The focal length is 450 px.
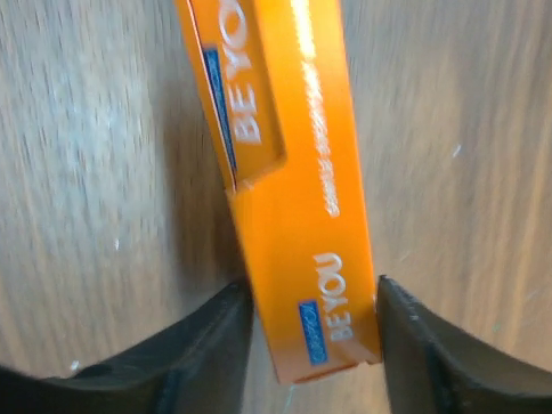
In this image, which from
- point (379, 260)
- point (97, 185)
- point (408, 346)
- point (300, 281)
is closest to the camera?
point (408, 346)

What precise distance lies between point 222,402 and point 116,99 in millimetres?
87

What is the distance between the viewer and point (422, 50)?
138mm

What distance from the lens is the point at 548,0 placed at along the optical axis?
13.8cm

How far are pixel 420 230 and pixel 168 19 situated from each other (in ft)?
0.35

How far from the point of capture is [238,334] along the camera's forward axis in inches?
4.75

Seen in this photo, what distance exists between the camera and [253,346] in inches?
6.56

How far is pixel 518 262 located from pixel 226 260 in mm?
116

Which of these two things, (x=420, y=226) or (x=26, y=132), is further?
(x=420, y=226)

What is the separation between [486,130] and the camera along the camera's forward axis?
150 millimetres

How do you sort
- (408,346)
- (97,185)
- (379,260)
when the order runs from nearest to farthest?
1. (408,346)
2. (97,185)
3. (379,260)

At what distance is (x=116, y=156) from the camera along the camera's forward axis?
137 millimetres

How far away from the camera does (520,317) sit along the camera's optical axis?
18.1cm

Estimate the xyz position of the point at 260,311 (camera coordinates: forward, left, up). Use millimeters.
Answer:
(122, 4, -29)

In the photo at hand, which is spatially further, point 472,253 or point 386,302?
point 472,253

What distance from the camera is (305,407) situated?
0.592 feet

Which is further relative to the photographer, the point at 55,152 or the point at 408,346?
the point at 55,152

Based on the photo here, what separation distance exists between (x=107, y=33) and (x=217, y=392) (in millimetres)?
97

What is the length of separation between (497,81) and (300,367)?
0.11 meters

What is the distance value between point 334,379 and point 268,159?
4.35 inches

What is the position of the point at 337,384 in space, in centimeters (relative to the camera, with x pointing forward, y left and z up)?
(17.9, -2.5, -7.3)

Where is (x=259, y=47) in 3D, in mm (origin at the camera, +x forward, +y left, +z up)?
(100, 3, 34)

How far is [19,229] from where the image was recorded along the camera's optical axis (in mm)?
141
